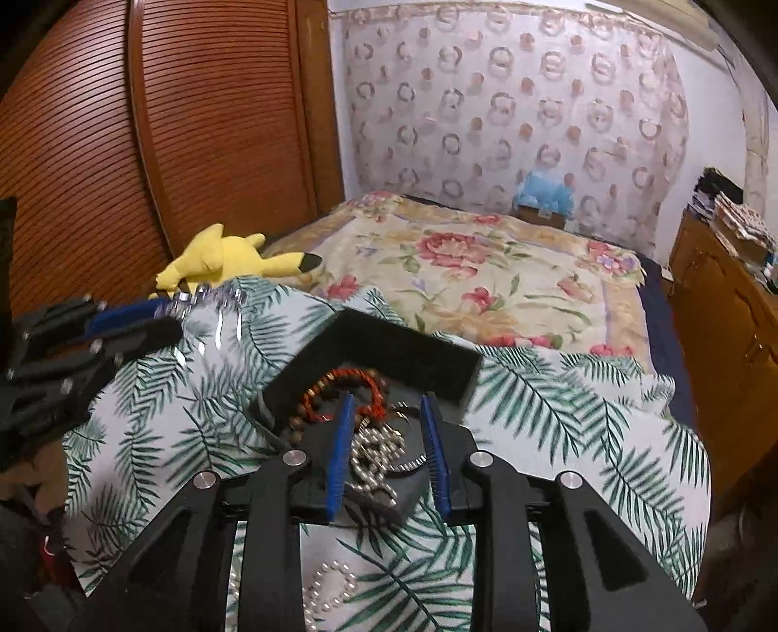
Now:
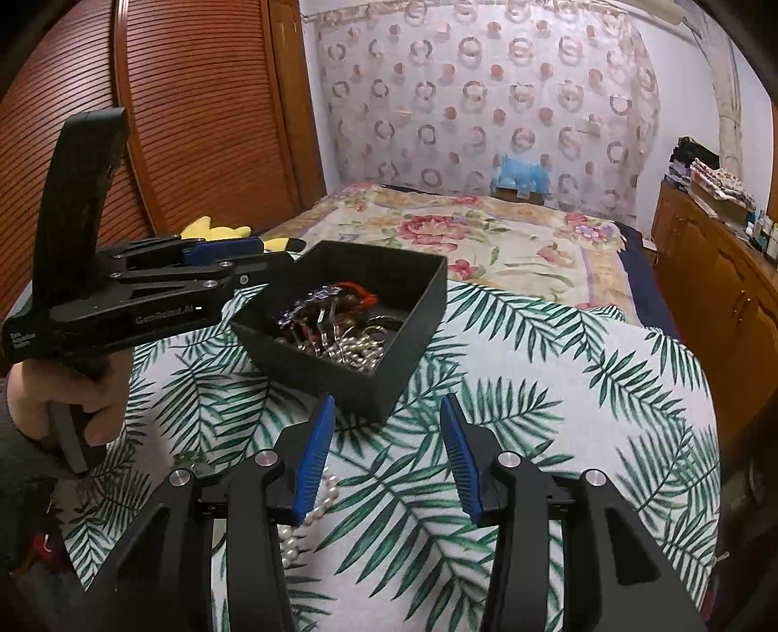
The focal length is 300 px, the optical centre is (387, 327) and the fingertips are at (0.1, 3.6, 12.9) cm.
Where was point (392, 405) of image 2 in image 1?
[412, 506]
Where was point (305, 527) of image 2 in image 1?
[323, 612]
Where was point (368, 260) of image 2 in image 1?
[391, 339]
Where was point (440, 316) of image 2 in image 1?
[467, 405]
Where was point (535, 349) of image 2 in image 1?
[557, 448]
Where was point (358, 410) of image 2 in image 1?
[377, 509]
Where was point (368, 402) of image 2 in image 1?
[387, 505]
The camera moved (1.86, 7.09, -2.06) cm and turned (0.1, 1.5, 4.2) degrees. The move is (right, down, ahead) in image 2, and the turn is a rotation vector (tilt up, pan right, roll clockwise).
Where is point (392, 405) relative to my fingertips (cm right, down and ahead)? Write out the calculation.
Match in image 1: (412, 506)
Lens distortion: too large to triangulate
Depth: about 19.4 cm
Right of the camera = (x - centre x) * depth / focal length = (392 - 387) * 19.4 / 300 = 0.3 cm
Down from the camera = (y - centre y) * depth / focal length = (405 - 327) * 19.4 / 300 = 5.0 cm
Offset = (right, down, depth) - fingertips = (0.3, 5.0, 19.4) - (0.1, 3.6, 12.9) = (0.2, 1.4, 6.5) cm
Would closing now pinch that exact spot? no
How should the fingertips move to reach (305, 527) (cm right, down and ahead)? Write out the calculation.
Match in image 1: (323, 612)
Lens distortion: too large to triangulate
Depth: about 14.4 cm
Right of the camera: about -4.9 cm
Down from the camera: about 11.8 cm
Offset = (right, down, depth) - fingertips = (-4.9, 11.8, 14.4) - (0.1, 3.6, 12.9) = (-5.0, 8.2, 1.5) cm
Would closing now pinch that exact spot? no
